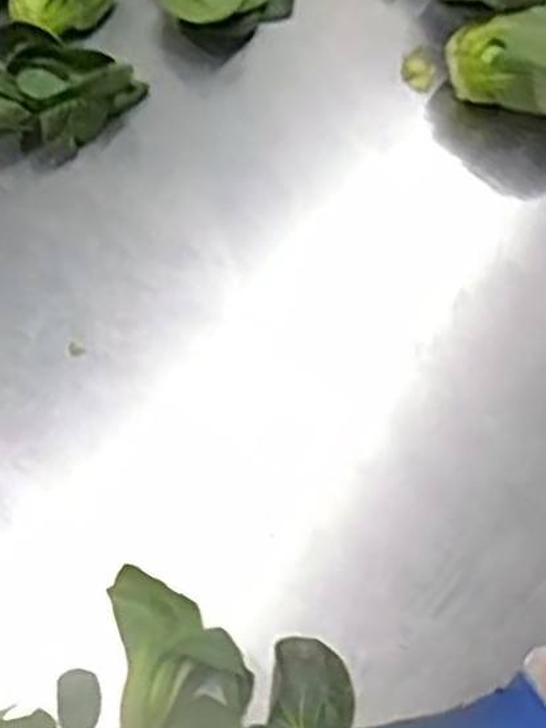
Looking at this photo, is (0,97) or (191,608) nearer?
(191,608)

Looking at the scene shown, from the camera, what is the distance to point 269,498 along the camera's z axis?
0.538 m

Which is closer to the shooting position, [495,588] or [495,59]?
[495,588]

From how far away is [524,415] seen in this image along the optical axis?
581 mm

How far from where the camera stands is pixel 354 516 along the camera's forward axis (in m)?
0.540

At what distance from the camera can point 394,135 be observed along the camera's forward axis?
0.690m

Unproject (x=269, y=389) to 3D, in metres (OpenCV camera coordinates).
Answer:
(-0.003, 0.015, 0.568)

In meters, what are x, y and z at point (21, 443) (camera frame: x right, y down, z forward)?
(-0.145, 0.046, 0.552)

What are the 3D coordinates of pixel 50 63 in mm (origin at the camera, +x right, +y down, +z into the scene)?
(-141, -187, 634)

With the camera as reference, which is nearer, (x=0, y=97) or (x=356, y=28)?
(x=0, y=97)

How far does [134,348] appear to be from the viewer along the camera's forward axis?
58.2 cm

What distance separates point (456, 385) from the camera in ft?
1.918

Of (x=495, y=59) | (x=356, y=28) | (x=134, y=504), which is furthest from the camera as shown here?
(x=356, y=28)

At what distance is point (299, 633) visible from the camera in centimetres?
50.5

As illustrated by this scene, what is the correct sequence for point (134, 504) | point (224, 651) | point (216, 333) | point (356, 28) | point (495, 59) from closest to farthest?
point (224, 651) < point (134, 504) < point (216, 333) < point (495, 59) < point (356, 28)

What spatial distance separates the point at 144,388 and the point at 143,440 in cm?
3.4

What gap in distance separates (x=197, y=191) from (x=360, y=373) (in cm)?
16.7

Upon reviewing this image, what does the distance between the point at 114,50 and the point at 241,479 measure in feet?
1.098

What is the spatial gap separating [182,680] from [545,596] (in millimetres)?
204

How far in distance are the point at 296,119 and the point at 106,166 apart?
13.3 centimetres

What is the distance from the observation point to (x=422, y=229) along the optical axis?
644 mm

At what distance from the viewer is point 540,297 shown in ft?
2.029
